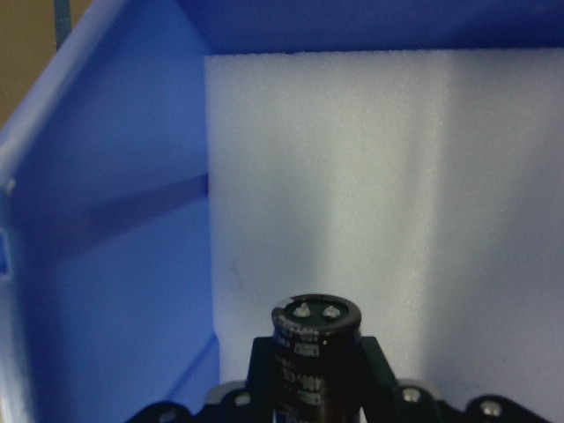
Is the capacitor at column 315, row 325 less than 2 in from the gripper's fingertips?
yes
